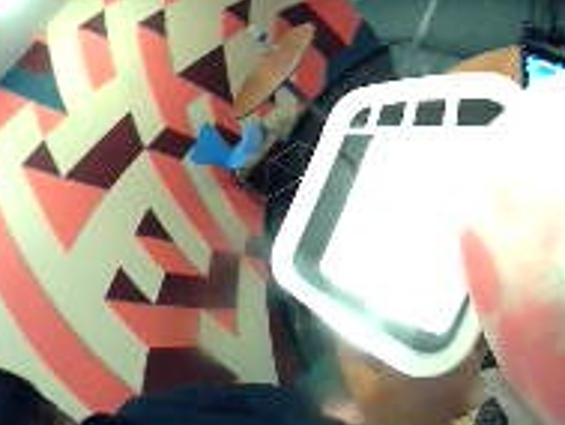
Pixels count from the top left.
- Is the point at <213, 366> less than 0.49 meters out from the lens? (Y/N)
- N
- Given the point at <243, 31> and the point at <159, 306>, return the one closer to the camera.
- the point at <159, 306>
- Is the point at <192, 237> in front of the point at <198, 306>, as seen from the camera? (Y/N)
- N
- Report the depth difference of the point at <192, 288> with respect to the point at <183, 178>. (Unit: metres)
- approx. -0.52 meters
